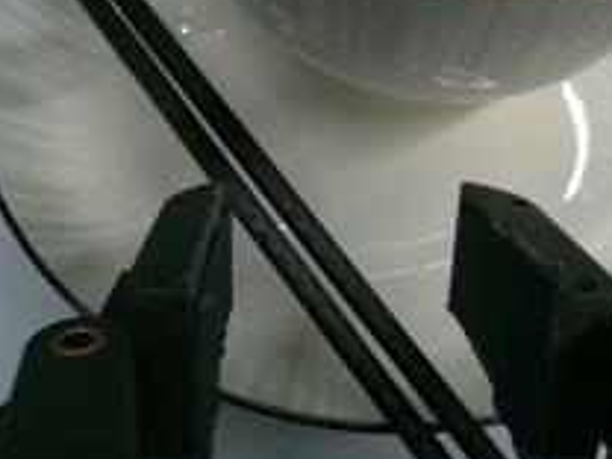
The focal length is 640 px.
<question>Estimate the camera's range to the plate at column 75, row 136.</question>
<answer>Approximately 151 millimetres</answer>
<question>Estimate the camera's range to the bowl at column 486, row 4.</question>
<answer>Approximately 95 millimetres</answer>
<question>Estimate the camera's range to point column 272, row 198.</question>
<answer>Approximately 103 millimetres</answer>
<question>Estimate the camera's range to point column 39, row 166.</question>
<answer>Approximately 139 millimetres</answer>
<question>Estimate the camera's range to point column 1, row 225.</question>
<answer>Approximately 156 millimetres</answer>
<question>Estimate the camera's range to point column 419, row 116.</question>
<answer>Approximately 163 millimetres</answer>
